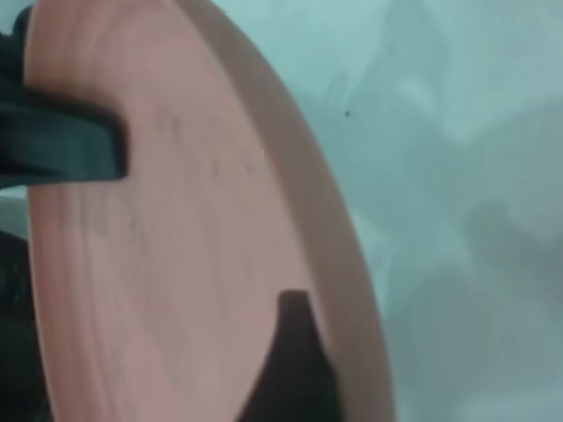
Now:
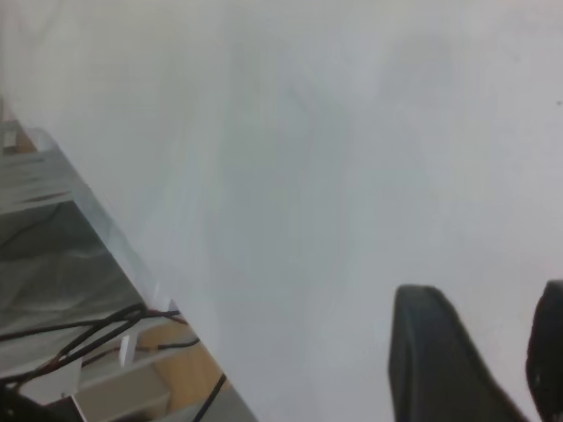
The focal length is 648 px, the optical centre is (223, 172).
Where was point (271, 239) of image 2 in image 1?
out of view
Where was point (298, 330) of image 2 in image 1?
out of view
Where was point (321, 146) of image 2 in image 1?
out of view
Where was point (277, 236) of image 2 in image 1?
out of view
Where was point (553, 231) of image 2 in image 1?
out of view
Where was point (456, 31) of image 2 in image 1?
out of view
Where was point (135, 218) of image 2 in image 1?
out of view
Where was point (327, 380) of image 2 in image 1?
out of view
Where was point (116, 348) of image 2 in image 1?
out of view
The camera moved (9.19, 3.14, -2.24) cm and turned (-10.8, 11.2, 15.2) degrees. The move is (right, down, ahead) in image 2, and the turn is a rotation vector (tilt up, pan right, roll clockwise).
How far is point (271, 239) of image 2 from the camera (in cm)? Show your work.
In image 1: out of view, so can't triangulate
Depth by eye ≈ 28.2 cm
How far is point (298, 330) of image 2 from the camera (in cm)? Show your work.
In image 1: out of view, so can't triangulate
Depth by eye ≈ 27.7 cm
